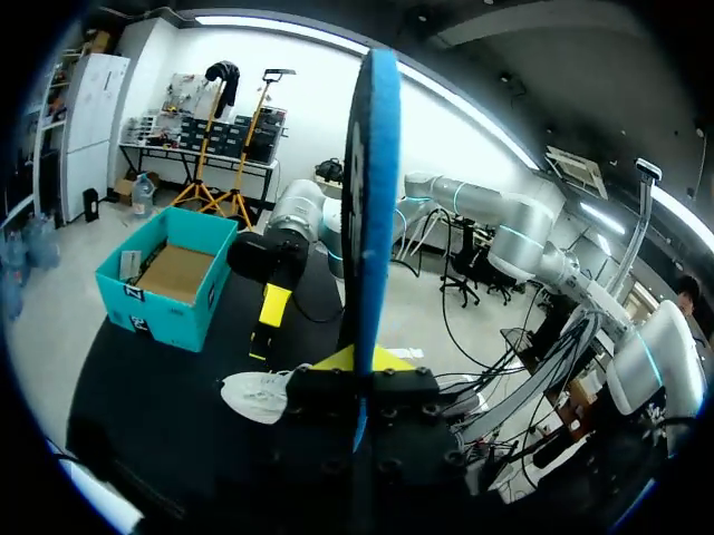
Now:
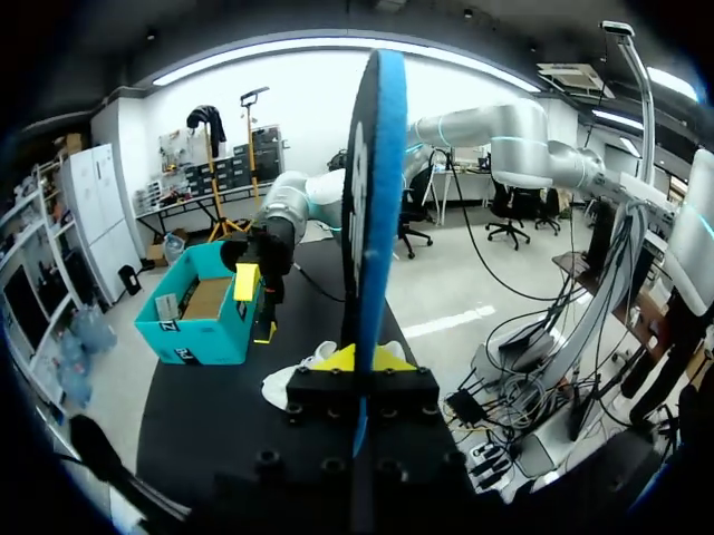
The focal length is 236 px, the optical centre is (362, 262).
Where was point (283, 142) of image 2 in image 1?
[284, 129]
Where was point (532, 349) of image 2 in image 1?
[460, 404]
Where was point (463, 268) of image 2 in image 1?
[410, 308]
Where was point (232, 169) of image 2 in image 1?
[226, 136]
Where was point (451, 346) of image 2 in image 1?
hidden
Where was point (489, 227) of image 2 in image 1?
[444, 279]
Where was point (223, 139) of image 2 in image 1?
[231, 104]
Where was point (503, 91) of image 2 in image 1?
[504, 160]
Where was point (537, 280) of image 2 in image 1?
[476, 342]
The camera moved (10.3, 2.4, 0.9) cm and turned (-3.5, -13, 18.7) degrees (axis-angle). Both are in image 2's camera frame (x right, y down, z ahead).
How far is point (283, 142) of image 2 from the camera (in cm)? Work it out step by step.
In image 1: (284, 129)
Lens distortion: too large to triangulate
Depth by eye ≈ 271.4 cm
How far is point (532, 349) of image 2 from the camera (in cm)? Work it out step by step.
In image 1: (460, 404)
Lens distortion: too large to triangulate
Depth by eye ≈ 88.8 cm
